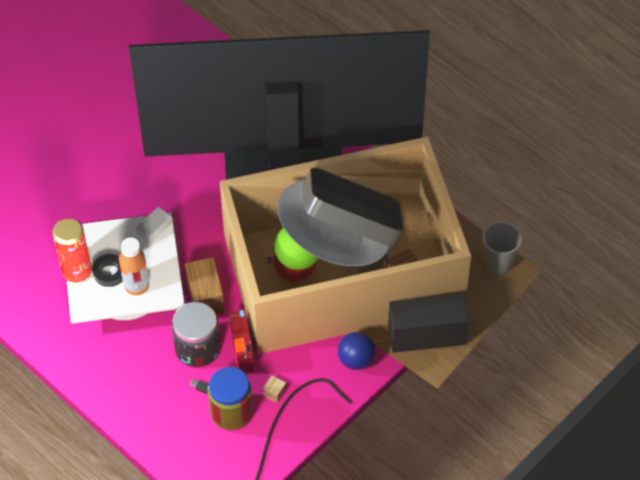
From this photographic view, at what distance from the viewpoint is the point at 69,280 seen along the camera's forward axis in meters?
3.229

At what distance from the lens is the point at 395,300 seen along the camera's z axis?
3211 mm

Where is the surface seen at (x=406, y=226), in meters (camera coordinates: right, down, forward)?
(0.159, -0.025, 3.385)

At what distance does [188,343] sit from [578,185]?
52.36 inches

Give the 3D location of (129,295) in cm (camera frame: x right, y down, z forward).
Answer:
(-33.2, 9.7, 322.3)

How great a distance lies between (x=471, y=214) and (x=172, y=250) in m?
1.049

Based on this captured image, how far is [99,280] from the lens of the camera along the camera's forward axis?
3.219m

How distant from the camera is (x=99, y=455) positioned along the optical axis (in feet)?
12.495

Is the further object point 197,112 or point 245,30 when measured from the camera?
point 245,30

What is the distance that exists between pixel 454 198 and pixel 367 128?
0.842 metres

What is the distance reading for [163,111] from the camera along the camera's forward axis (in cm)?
327.0

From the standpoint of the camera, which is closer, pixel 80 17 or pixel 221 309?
pixel 221 309

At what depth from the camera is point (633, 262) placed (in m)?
4.060

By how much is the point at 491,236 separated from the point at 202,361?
1.854ft

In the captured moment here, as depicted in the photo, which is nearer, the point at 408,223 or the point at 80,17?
the point at 408,223

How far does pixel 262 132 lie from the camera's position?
334.0cm

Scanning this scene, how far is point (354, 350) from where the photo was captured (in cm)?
317.5
